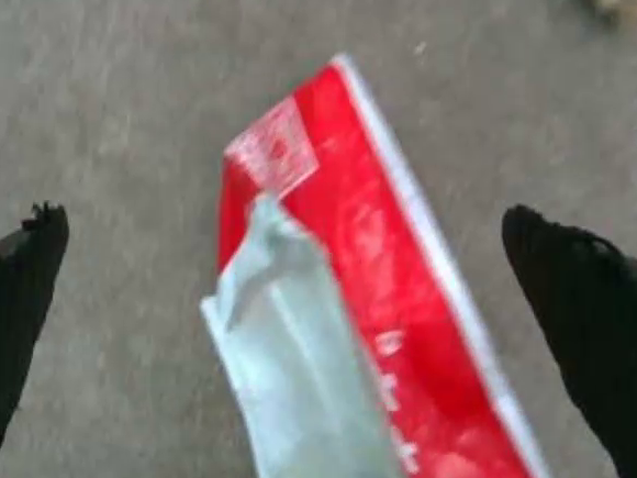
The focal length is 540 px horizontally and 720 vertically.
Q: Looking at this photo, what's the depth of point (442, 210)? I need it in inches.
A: 9.3 in.
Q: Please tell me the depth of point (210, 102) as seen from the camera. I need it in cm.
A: 23.7 cm.
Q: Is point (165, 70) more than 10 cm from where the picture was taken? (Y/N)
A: Y.
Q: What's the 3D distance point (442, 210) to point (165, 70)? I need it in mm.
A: 131 mm.
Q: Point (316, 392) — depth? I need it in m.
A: 0.208 m.
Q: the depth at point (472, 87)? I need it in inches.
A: 9.6 in.
